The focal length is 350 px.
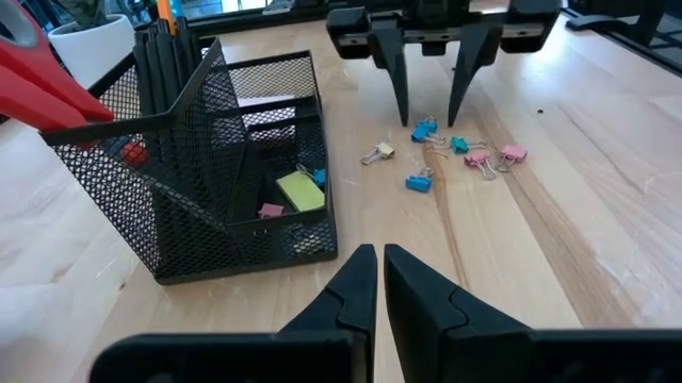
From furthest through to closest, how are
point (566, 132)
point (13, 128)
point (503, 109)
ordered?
point (13, 128)
point (503, 109)
point (566, 132)

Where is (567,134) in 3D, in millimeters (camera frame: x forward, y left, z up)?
(251, -164, 45)

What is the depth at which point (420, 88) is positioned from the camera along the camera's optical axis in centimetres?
34.0

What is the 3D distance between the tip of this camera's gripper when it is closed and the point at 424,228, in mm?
98

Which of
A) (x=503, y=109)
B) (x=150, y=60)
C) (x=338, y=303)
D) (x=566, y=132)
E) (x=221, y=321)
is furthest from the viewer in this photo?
(x=503, y=109)

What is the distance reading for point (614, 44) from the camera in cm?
36.0

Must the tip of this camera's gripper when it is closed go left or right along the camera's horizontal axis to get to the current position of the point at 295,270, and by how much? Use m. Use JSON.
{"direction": "left", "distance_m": 0.037}

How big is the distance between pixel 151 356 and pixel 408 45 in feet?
1.516

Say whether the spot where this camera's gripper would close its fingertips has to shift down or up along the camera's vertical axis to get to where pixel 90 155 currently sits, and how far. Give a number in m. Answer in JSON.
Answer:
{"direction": "up", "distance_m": 0.035}

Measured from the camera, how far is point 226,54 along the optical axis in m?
0.510

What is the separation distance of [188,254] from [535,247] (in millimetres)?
184

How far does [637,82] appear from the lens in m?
0.295

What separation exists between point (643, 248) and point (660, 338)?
0.181m

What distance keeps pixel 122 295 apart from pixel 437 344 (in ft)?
0.641

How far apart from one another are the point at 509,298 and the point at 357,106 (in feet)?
0.731

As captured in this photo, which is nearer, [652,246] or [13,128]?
[652,246]

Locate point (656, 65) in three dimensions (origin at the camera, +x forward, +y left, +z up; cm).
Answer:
(31.2, -28.6, 11.9)

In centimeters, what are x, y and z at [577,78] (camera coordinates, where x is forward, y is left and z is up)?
(31.4, -21.5, 10.8)

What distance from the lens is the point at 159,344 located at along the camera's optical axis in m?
0.035

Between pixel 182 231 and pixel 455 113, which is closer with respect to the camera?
pixel 182 231

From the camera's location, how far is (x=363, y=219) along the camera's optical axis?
0.698ft

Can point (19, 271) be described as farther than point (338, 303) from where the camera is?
Yes

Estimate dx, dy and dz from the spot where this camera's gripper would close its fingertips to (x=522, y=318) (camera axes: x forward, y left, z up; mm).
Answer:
(43, -70, -36)

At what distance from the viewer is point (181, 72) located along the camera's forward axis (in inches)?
8.10

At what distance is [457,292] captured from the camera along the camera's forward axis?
7.2cm

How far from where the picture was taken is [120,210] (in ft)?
0.524

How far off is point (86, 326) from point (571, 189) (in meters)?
0.285
